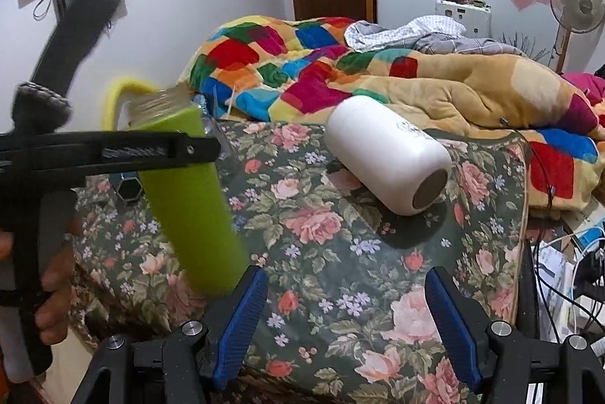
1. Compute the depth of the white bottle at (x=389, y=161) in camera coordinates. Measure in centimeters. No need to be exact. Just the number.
25
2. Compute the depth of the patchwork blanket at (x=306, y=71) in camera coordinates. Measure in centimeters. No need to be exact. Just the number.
72
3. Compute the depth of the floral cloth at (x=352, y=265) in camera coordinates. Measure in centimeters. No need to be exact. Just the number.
27
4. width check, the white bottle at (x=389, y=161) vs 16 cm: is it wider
no
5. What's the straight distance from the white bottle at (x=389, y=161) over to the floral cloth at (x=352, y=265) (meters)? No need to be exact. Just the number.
0.10
